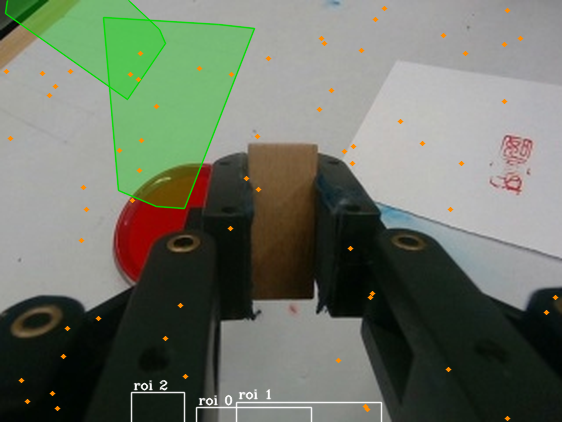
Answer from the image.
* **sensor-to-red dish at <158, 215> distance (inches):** 8.0
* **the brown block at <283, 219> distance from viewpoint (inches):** 3.8
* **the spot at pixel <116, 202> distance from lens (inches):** 9.1
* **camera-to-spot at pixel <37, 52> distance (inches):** 13.7
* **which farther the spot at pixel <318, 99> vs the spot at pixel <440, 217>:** spot at pixel <318, 99>
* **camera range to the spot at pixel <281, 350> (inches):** 6.6
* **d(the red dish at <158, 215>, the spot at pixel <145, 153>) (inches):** 2.5
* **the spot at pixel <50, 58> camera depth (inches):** 13.2
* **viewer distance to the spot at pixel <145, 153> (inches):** 9.8
